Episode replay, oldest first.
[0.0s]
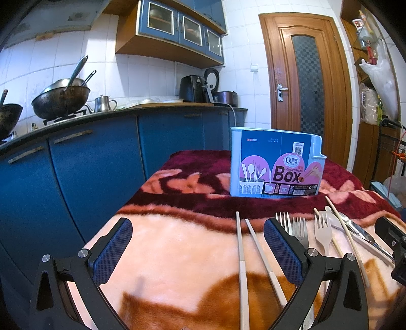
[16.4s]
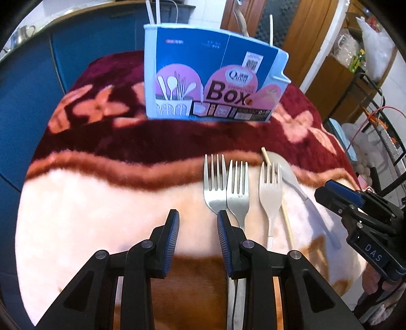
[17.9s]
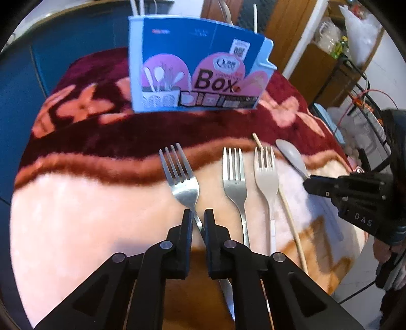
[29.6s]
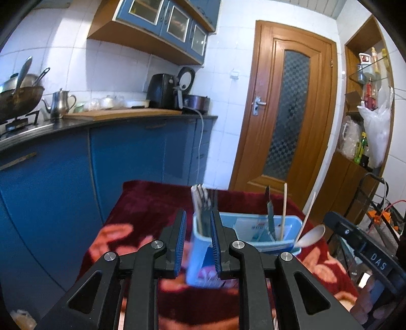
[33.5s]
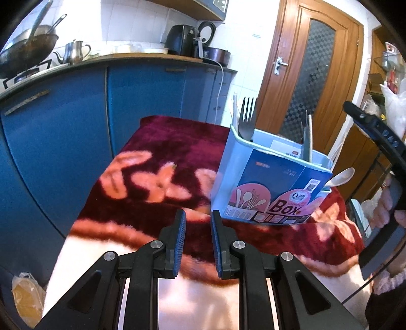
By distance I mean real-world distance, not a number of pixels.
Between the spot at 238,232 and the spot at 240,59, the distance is 59.8in.
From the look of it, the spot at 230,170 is 7.0in from the camera.
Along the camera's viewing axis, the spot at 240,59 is 45.0in out.
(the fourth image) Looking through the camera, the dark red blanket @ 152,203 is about 15.7in away.
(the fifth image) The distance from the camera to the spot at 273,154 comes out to 5.7in.
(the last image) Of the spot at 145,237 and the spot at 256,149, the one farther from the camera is the spot at 145,237.
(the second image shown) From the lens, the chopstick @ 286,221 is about 5.5in away.
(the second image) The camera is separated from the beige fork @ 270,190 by 5.9in.
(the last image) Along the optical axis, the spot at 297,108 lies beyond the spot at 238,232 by 36.3in.
